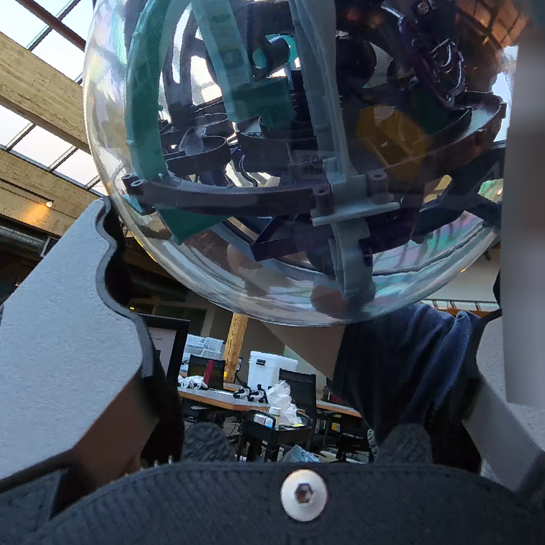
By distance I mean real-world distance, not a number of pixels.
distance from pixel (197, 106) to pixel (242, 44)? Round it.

Straight line: 0.02 meters.

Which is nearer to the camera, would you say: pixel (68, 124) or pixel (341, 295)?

It's pixel (341, 295).

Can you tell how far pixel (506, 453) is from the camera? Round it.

Approximately 0.06 meters.

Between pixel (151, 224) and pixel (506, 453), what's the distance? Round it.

I'd say 0.10 meters.

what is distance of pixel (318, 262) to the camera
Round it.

About 0.11 meters from the camera.

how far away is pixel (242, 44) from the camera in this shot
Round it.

Approximately 0.09 meters.

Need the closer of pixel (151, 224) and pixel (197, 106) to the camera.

Pixel (197, 106) is nearer.

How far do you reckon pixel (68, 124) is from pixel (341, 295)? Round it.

Around 4.85 meters, point to point.

